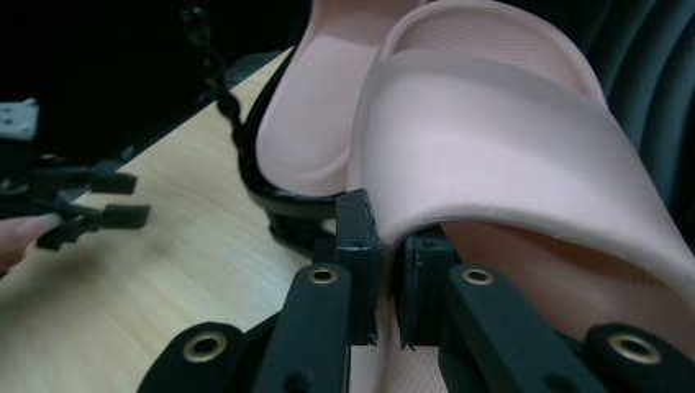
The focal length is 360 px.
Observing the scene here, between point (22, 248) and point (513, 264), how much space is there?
1.149 ft

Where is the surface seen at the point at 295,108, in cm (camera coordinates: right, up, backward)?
(-3.2, 5.5, -22.6)

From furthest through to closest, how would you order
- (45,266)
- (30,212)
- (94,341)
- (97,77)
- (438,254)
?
(97,77)
(45,266)
(94,341)
(30,212)
(438,254)

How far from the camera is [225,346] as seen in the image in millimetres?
56

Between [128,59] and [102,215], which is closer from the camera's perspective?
[102,215]

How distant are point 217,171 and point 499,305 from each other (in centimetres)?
41.2

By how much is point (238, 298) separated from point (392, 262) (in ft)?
0.837

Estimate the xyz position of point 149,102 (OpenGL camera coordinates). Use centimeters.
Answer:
(-67.1, 32.0, -120.8)

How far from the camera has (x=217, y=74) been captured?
0.737 feet

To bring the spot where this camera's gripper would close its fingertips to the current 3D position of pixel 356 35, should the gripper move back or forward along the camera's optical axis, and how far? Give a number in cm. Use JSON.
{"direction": "forward", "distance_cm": 12.0}

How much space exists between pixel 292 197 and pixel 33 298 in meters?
0.304

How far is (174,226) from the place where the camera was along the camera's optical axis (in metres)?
0.376

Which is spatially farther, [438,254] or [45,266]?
[45,266]

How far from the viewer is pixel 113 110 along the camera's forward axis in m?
1.137

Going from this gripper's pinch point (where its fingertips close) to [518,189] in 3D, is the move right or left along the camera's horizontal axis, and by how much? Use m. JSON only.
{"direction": "right", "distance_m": 0.034}

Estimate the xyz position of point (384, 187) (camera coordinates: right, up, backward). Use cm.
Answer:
(1.0, 0.2, -9.8)

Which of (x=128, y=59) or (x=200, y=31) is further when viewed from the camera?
(x=128, y=59)

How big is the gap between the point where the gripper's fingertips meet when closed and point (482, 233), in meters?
0.062

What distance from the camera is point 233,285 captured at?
1.043ft

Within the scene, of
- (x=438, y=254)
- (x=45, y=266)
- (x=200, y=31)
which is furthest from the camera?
(x=45, y=266)

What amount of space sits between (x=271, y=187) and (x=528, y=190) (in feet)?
0.589

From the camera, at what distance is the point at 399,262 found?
0.088 meters

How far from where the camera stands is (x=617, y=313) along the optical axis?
0.112 metres

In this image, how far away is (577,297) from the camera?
0.121 m

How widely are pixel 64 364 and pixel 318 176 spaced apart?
27.6cm

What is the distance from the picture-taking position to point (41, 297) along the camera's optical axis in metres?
0.339

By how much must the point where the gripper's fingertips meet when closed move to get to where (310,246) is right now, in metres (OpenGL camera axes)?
(-0.041, -0.039, -0.207)
